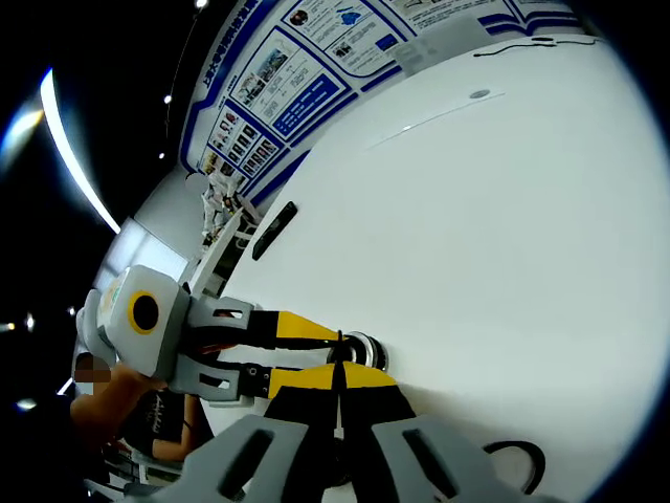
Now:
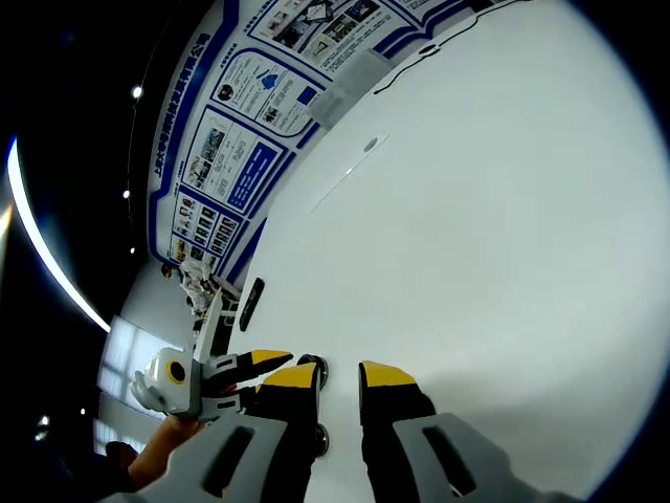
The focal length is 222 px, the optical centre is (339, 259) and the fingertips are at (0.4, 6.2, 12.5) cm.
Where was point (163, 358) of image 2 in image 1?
[128, 289]
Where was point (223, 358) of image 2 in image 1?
[228, 304]
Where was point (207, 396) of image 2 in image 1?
[187, 355]
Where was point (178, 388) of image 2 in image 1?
[141, 339]
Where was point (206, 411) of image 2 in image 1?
[181, 379]
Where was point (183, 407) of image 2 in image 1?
[145, 368]
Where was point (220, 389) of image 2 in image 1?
[206, 343]
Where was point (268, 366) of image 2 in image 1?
[296, 344]
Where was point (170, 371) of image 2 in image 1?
[132, 311]
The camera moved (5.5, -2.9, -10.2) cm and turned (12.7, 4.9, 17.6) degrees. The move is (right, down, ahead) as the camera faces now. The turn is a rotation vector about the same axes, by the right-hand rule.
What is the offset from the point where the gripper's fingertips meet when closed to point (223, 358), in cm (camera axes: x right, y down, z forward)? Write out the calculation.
Same point in image 1: (228, 304)
Lens distortion: too large to triangulate
Depth by eye ≈ 23.0 cm
Right of the camera ≈ -14.5 cm
Down from the camera ≈ 12.4 cm
Offset = (right, down, depth) − fingertips = (-14.5, 12.4, 23.0) − (0.4, 6.2, 12.5) = (-14.9, 6.2, 10.5) cm
Between the fingers? no
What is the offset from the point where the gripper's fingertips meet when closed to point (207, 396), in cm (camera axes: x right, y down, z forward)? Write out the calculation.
Same point in image 1: (187, 355)
Lens distortion: too large to triangulate
Depth by eye ≈ 19.2 cm
Right of the camera ≈ -15.6 cm
Down from the camera ≈ 16.3 cm
Offset = (right, down, depth) − fingertips = (-15.6, 16.3, 19.2) − (0.4, 6.2, 12.5) = (-16.0, 10.1, 6.7) cm
Between the fingers? no
